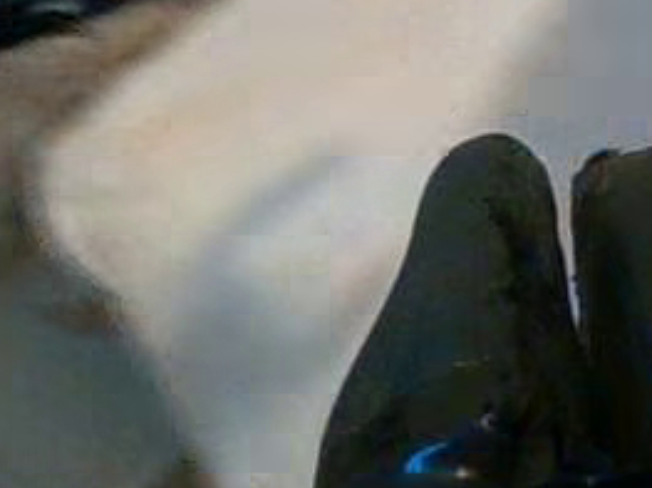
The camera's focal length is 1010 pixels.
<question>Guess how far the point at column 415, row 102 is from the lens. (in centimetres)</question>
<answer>48.8 centimetres</answer>
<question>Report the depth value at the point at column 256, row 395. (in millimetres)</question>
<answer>448 millimetres</answer>
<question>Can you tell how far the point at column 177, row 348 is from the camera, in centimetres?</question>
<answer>49.7 centimetres</answer>
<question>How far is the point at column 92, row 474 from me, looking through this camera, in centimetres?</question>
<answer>100.7 centimetres</answer>
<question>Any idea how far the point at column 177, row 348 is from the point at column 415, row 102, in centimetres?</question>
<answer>16.0 centimetres</answer>
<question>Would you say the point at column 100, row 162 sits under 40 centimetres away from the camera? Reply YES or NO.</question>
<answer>NO</answer>
